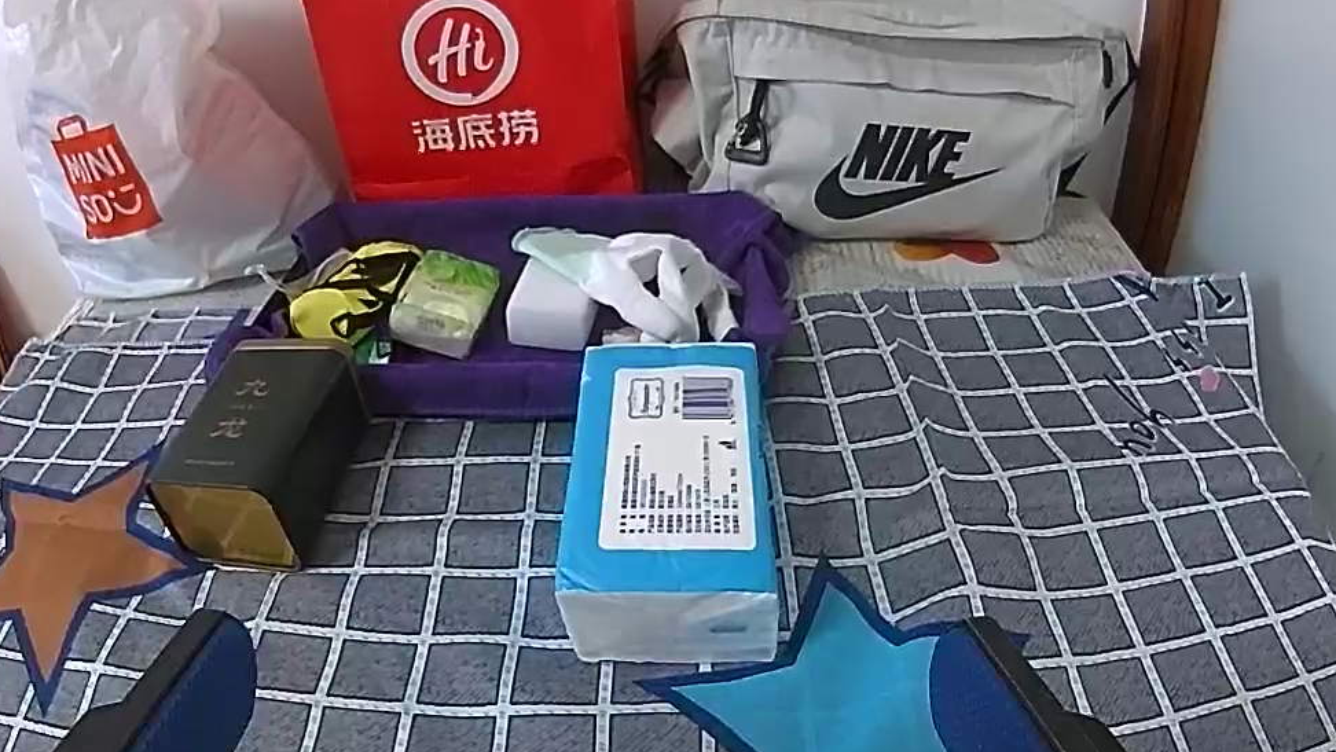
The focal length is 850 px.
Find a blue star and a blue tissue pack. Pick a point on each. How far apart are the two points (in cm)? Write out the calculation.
Blue star: at (833, 729), depth ≈ 31.8 cm
Blue tissue pack: at (664, 561), depth ≈ 33.3 cm
Offset in the image plane ≈ 10.0 cm
Depth offset = 33.3 − 31.8 = 1.5 cm
Straight-line distance = √(offset in the image plane² + depth offset²) = √(10.0² + 1.5²) = 10.1 cm
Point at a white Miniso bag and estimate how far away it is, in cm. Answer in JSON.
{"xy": [168, 182], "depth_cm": 54.9}
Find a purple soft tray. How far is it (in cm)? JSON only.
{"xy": [505, 381], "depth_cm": 47.2}
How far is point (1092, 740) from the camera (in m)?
0.08
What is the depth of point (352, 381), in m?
0.47
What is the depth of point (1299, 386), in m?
0.49
